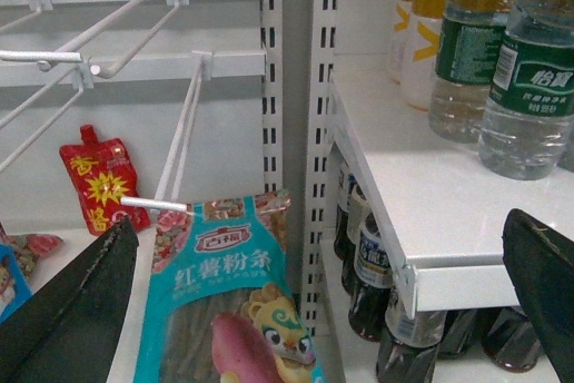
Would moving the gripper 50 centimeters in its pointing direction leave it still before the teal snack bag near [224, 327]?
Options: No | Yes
No
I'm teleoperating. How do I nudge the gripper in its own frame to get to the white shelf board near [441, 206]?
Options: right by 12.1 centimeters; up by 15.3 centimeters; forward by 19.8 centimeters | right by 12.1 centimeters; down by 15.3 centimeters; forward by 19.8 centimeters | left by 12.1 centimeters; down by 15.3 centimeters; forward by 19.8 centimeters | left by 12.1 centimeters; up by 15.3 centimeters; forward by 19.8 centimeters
right by 12.1 centimeters; down by 15.3 centimeters; forward by 19.8 centimeters
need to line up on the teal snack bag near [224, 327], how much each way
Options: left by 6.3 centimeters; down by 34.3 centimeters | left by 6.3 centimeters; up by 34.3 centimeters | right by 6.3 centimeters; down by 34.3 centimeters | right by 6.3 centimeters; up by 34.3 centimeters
left by 6.3 centimeters; down by 34.3 centimeters
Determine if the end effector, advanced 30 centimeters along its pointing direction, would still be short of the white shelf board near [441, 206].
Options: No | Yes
No
